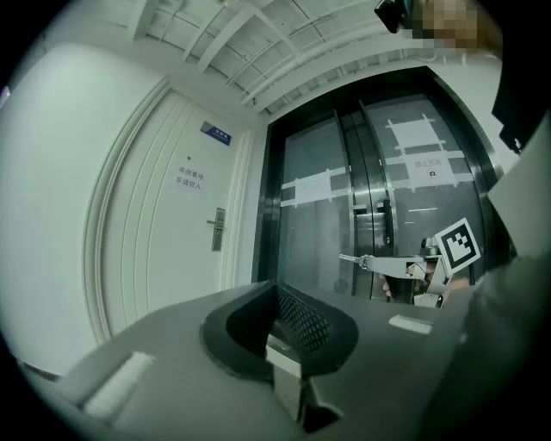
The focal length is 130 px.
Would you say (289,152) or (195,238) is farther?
(289,152)

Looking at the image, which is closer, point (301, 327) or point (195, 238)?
point (301, 327)

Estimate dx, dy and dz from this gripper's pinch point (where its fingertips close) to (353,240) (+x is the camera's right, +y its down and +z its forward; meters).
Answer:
(0.453, 0.082, 0.590)

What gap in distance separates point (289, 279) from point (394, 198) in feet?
3.147

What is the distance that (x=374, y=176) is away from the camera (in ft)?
2.381

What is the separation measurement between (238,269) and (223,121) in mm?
1367

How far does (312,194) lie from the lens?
1045mm

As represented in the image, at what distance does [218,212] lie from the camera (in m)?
0.970

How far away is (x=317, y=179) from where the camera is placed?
1.038 m

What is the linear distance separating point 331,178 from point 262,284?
103.0cm

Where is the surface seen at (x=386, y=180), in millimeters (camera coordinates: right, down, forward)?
(689, -236, 651)

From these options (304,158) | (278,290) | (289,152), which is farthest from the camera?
(289,152)

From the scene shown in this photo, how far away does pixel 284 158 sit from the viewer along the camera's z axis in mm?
1359

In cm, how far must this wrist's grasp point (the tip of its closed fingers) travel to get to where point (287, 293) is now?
2.4

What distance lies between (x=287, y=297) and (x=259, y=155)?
1.460m

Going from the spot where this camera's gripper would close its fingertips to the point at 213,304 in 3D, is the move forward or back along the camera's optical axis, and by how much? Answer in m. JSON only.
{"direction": "back", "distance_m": 0.043}

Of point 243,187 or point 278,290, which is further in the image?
point 243,187

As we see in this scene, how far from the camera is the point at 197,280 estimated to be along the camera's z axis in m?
0.795

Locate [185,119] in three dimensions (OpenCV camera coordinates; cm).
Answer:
(-71.3, -78.0, 74.9)

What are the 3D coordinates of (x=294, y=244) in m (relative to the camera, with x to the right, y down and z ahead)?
(0.158, 0.220, 1.067)

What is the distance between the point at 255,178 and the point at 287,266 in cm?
88.6

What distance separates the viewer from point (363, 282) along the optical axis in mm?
651

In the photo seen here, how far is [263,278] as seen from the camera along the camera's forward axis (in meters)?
1.123

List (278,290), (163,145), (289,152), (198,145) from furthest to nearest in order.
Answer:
(289,152)
(198,145)
(163,145)
(278,290)

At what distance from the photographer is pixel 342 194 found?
87.3 cm

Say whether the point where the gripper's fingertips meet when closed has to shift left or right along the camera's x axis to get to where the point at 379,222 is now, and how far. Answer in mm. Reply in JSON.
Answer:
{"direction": "right", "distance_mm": 614}

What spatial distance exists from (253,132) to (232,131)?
0.256m
